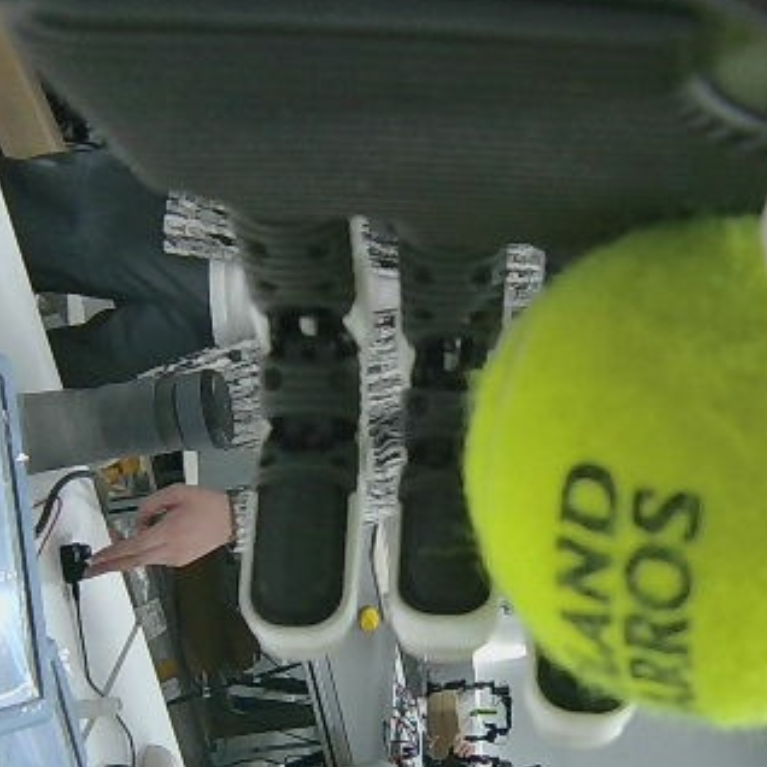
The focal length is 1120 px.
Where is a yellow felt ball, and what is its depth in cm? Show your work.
Location: (650, 478)
Edges: (597, 248), (673, 712)
Apparent size = sqrt((673 - 597)^2 + (712 - 248)^2) = 470 px
True size: about 4.8 cm
Distance from the camera = focal length * true size / apparent size = 1120 * 4.8 / 470 = 11.4 cm
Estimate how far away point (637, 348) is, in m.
0.10
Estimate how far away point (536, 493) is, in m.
0.11
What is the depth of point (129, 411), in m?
1.06
